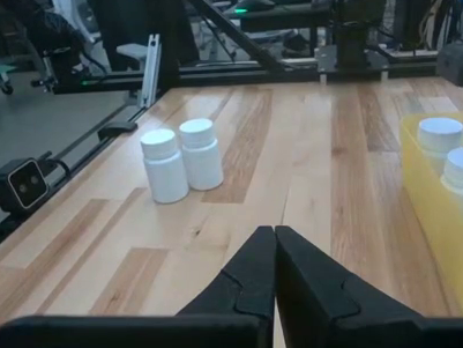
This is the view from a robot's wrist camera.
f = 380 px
Measured along its longest side, the bottle at [163, 156] is about 77 mm.
